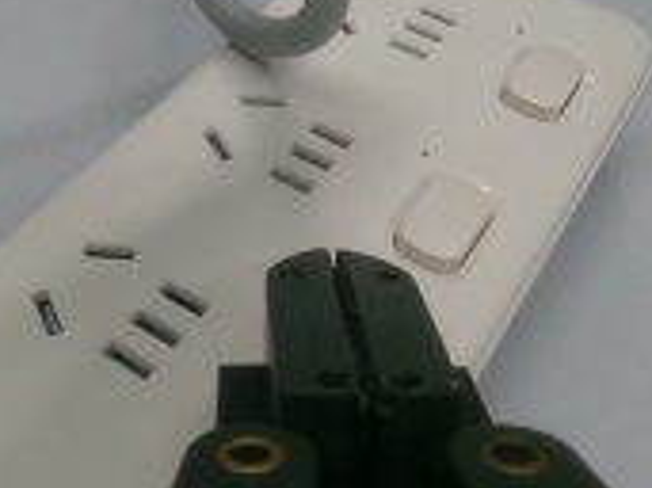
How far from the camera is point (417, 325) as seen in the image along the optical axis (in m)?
0.090

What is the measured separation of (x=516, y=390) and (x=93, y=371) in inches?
3.04

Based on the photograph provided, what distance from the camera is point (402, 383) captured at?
3.21 inches

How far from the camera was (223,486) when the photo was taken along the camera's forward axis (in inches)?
2.64

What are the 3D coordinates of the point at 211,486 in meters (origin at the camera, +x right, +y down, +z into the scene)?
(-0.009, 0.020, 0.067)

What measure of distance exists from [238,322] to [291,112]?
0.045 meters

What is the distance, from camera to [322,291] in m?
0.096

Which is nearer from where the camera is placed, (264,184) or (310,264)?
(310,264)

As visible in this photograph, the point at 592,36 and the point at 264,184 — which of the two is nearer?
the point at 264,184

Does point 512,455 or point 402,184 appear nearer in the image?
point 512,455

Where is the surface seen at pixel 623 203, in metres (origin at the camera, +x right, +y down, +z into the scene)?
(0.063, -0.008, 0.183)

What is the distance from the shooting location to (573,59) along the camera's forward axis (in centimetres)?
16.1

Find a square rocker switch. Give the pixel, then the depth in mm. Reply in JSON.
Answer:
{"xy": [440, 223], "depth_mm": 133}

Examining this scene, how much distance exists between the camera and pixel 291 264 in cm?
11.8

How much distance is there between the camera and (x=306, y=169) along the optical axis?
138 millimetres

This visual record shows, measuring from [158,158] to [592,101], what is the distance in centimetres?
8.0

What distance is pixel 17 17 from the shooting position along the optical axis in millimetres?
202
